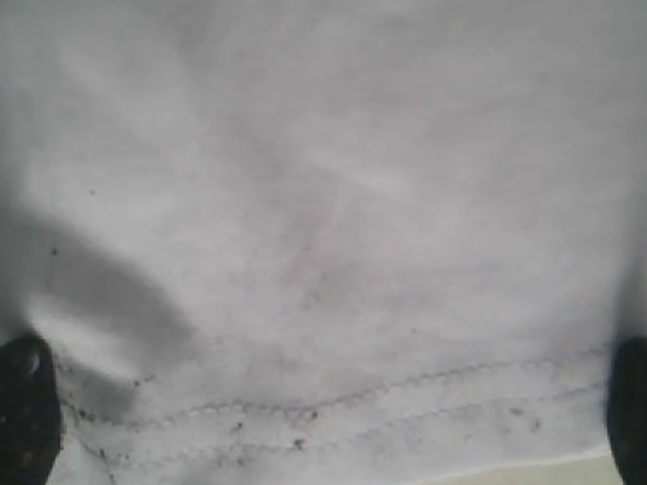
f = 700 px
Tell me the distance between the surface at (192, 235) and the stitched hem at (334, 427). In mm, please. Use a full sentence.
The real-world distance between the surface at (192, 235) and the stitched hem at (334, 427) is approximately 44 millimetres.
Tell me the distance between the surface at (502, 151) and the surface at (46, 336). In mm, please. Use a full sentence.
The real-world distance between the surface at (502, 151) and the surface at (46, 336) is approximately 80 millimetres.
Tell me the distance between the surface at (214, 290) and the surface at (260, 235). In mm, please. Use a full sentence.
The real-world distance between the surface at (214, 290) and the surface at (260, 235) is approximately 13 millimetres.
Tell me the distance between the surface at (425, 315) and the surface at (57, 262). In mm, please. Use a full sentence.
The real-world distance between the surface at (425, 315) and the surface at (57, 262) is approximately 60 millimetres.
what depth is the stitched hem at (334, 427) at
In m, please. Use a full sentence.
The z-distance from the camera to the stitched hem at (334, 427) is 0.128 metres.
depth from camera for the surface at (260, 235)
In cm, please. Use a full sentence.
From where the picture was taken, the surface at (260, 235) is about 11.3 centimetres away.
